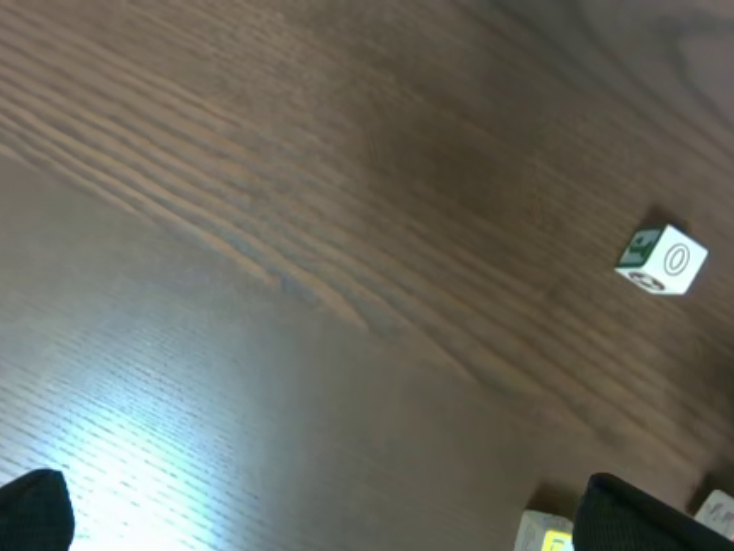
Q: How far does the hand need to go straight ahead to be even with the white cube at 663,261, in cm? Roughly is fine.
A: 23
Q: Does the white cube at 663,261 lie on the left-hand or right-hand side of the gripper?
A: right
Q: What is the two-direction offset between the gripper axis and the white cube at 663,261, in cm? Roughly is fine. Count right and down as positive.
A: 20, 4
